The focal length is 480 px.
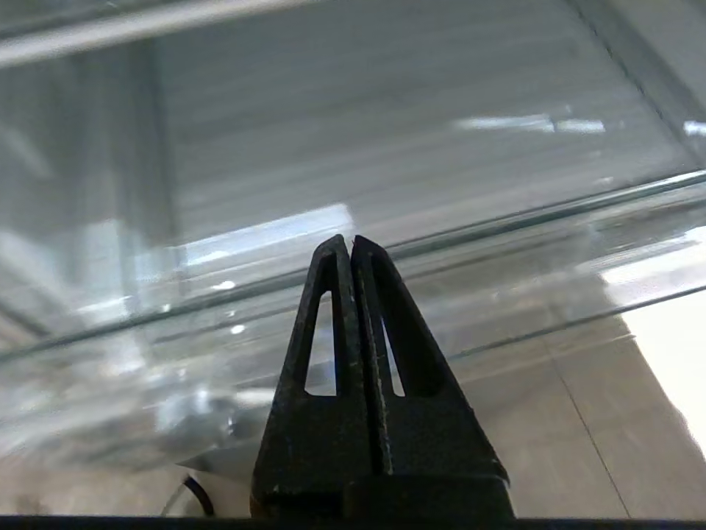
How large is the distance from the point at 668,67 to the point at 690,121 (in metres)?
0.042

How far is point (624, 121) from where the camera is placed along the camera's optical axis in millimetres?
344

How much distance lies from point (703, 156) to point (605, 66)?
0.091m

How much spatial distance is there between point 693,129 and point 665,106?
0.94 inches

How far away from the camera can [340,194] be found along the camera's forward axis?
331 millimetres

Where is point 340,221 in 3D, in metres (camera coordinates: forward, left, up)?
(0.325, 0.010, 0.030)

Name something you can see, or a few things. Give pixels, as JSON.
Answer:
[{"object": "fridge drawer", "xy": [498, 242]}]

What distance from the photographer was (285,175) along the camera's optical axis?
338 millimetres

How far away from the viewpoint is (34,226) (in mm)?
244

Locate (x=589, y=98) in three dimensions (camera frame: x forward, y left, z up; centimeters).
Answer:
(35.0, -16.7, 11.9)

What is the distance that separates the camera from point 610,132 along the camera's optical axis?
342 mm

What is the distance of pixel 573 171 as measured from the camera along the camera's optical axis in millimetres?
334

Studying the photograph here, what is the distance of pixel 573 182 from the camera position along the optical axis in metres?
0.331

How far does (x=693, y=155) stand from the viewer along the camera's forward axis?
0.335 metres
